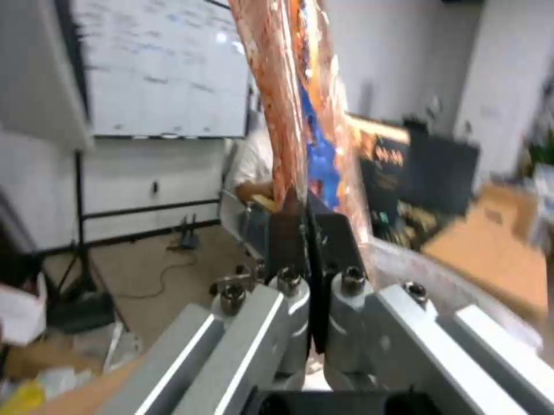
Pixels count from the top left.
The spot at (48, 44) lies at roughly 103.6 centimetres from the camera.
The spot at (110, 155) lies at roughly 246.8 centimetres from the camera.
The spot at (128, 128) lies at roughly 237.4 centimetres from the camera.
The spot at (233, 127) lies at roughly 320.6 centimetres from the camera.
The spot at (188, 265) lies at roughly 269.9 centimetres from the camera.
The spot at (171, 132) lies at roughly 265.5 centimetres from the camera.
